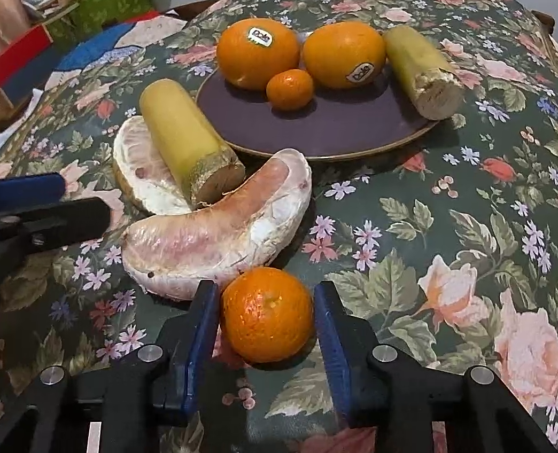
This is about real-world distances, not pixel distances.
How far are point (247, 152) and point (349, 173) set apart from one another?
0.059 metres

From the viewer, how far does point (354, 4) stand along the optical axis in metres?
0.365

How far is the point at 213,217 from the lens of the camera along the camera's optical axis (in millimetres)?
150

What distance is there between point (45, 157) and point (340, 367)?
282 mm

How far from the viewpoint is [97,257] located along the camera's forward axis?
0.549 feet

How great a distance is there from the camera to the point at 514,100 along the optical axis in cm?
20.6

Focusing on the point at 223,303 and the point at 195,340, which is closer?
the point at 195,340

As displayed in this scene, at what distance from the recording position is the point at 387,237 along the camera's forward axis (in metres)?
0.153

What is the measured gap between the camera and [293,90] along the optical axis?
20.9 cm

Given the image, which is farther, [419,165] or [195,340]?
[419,165]

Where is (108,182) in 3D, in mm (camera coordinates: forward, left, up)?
(210, 120, 30)

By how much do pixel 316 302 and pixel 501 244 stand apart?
0.101 metres

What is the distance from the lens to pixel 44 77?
2.674ft

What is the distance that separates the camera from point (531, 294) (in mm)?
123

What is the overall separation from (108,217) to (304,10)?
38.8 centimetres

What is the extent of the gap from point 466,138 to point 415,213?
80mm

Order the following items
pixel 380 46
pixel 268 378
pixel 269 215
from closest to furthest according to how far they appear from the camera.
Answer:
pixel 268 378
pixel 269 215
pixel 380 46

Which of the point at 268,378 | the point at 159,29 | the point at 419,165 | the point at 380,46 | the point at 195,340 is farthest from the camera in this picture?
the point at 159,29

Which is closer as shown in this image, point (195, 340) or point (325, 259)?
point (195, 340)

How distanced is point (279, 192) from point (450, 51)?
263 mm

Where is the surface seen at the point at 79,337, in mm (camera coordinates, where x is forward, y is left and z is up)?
(135, 97, -56)

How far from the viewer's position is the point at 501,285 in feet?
0.413

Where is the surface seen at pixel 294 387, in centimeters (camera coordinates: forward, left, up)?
(11.8, -0.6, -6.2)
